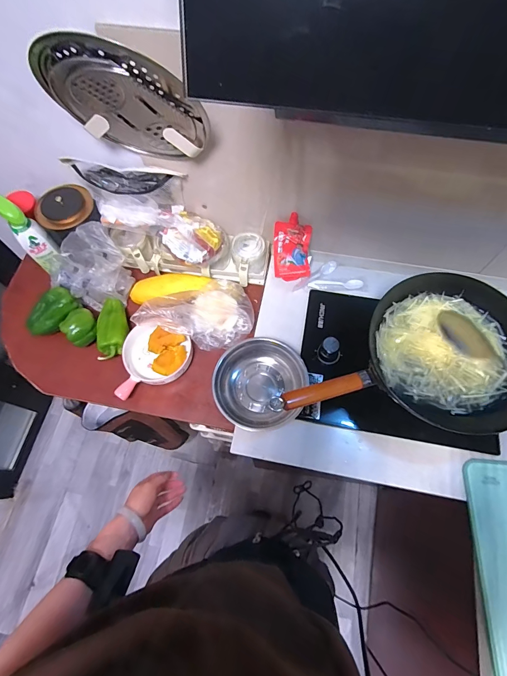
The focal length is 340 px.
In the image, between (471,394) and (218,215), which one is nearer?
(471,394)

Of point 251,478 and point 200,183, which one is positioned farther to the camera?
point 251,478

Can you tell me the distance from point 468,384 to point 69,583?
72.2 centimetres

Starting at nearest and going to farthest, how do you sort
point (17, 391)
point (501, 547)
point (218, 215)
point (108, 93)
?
point (108, 93)
point (501, 547)
point (218, 215)
point (17, 391)

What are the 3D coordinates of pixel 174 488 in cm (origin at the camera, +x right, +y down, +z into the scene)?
(-15.1, 28.5, 64.2)

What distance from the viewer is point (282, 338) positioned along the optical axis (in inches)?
31.89

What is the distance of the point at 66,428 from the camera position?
1.395 metres

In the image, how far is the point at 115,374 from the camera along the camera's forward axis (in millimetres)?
792

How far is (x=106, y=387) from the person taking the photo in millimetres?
796

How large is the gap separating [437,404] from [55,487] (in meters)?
1.386

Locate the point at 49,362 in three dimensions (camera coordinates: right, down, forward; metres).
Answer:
(-0.473, 0.057, 0.783)

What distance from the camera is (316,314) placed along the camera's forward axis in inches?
31.97

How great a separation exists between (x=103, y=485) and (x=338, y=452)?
1.049m

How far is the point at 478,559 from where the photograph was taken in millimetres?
619

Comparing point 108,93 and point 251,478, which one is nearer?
point 108,93

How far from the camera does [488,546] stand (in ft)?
2.031

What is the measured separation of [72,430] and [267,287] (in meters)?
1.078

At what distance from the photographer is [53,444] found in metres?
1.368

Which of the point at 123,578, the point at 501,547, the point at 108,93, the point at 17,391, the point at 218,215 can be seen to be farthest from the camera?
the point at 17,391

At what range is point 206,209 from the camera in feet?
2.584

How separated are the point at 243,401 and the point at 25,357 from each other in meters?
0.513

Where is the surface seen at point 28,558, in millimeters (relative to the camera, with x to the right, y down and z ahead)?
(-823, 807, 1235)

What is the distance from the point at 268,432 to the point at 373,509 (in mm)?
849
